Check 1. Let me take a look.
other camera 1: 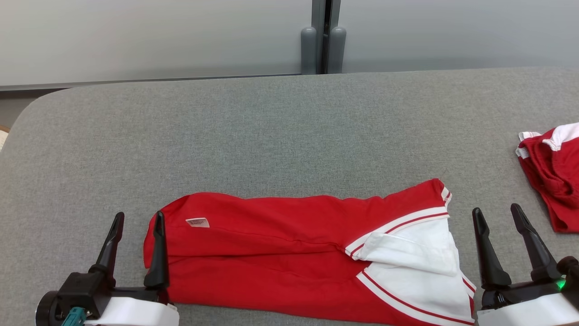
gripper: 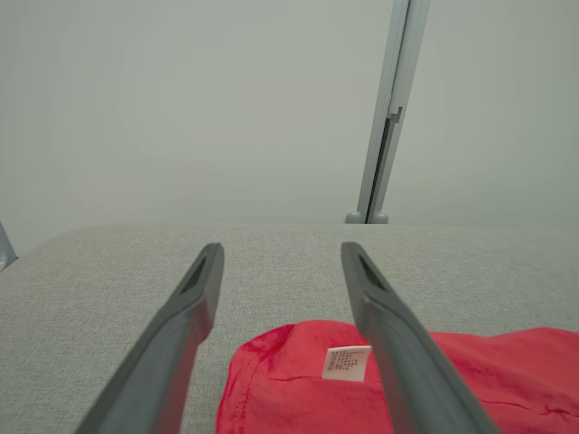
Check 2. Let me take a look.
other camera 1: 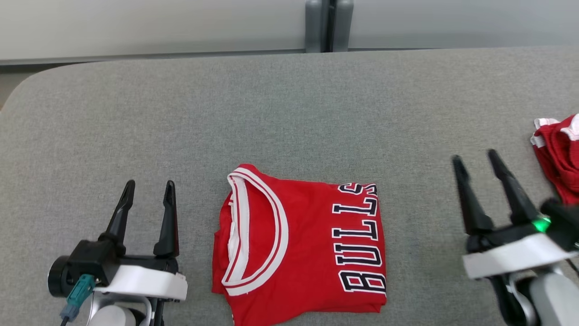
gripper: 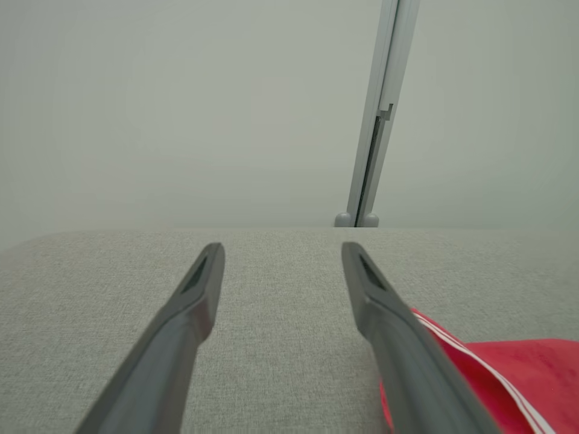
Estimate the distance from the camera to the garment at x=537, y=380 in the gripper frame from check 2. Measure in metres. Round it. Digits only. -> 0.18
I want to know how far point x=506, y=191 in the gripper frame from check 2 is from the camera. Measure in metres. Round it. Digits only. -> 0.77
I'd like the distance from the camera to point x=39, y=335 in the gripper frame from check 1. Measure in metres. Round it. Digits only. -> 0.24
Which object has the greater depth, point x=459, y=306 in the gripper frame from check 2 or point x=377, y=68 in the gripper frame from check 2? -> point x=377, y=68 in the gripper frame from check 2
